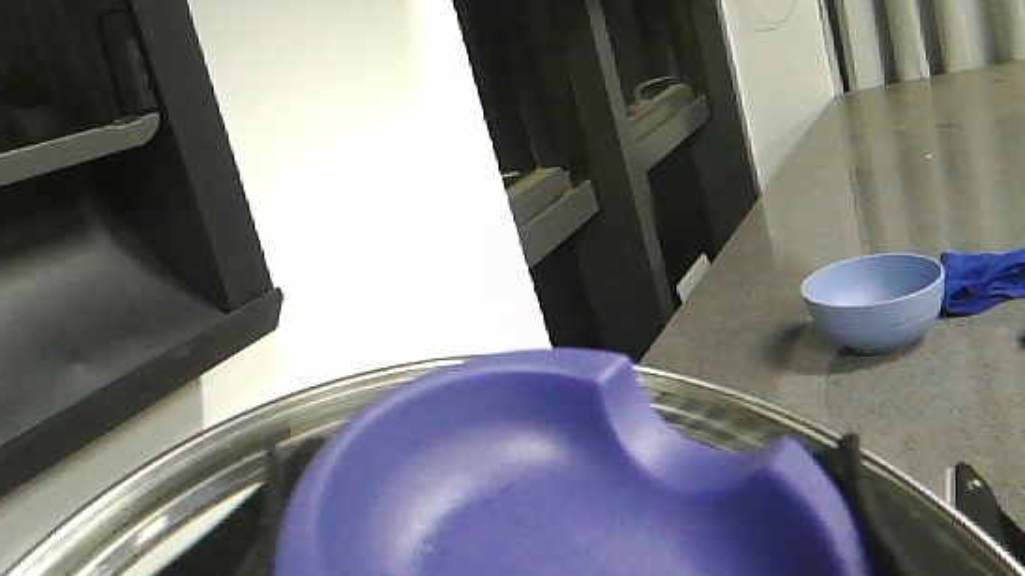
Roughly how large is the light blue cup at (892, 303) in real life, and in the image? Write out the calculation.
Physical size: about 13.2 cm
Edge pixels: (806, 303), (941, 303)
Apparent size = 941 - 806 = 135 px
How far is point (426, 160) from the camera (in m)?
0.764
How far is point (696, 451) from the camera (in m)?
0.098
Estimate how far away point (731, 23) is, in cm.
249.7
